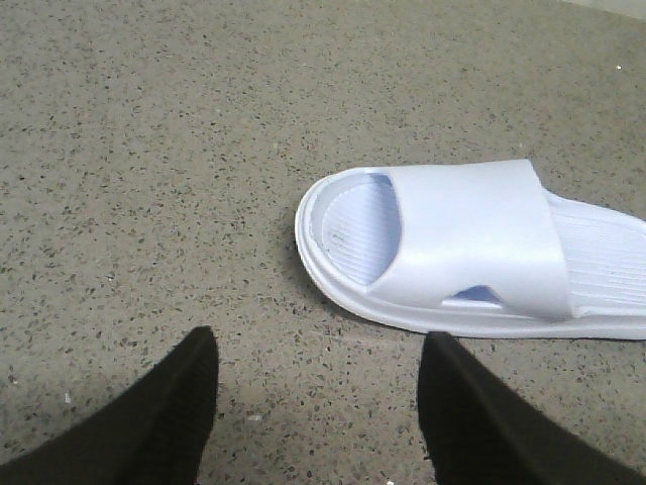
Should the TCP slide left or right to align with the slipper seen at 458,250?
right
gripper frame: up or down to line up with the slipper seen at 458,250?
down
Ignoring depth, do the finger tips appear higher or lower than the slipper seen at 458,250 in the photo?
lower
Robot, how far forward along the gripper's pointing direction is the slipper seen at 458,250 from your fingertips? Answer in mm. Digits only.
119
